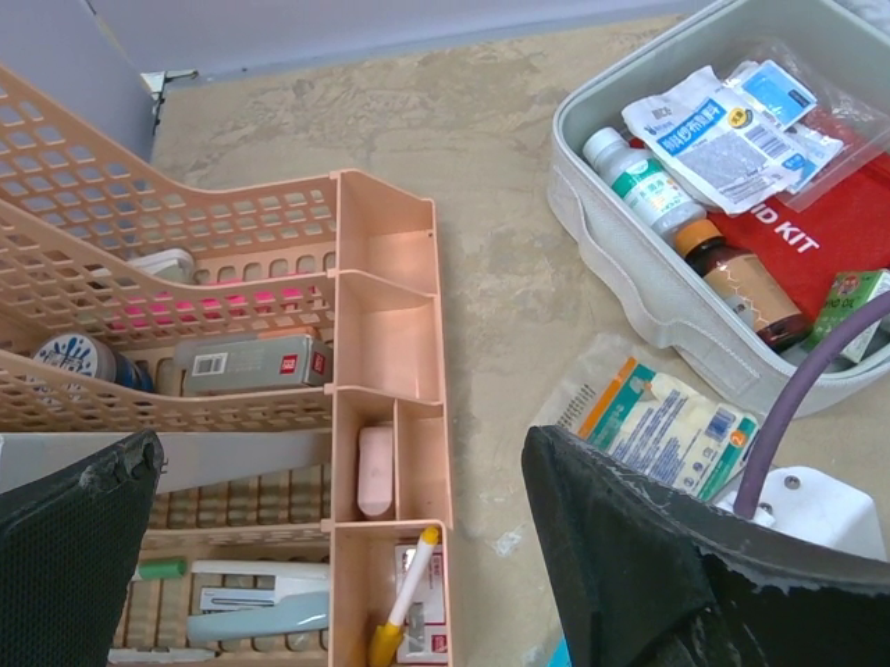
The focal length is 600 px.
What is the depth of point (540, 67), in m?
0.540
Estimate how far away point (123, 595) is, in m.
0.125
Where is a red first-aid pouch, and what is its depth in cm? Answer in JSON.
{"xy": [868, 221], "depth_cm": 39.9}
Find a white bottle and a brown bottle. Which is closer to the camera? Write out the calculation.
White bottle: at (627, 166), depth ~ 42.4 cm
Brown bottle: at (729, 267), depth ~ 38.0 cm
Comparison: 38.0 < 42.4
Closer to the camera: brown bottle
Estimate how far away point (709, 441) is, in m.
0.377
